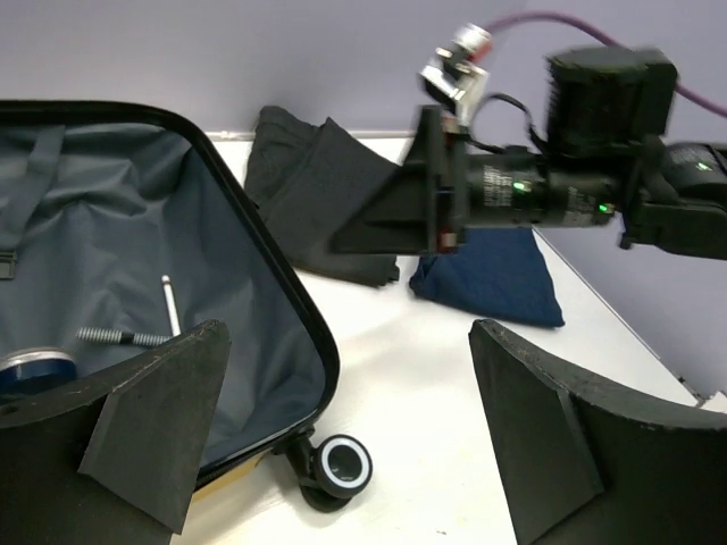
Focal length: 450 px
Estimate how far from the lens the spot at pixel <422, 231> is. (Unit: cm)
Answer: around 30.4 centimetres
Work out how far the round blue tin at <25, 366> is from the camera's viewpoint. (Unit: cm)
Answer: around 37.4 centimetres
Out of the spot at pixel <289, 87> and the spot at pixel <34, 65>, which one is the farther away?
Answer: the spot at pixel <289, 87>
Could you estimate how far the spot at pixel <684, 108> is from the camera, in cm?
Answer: around 70.1 centimetres
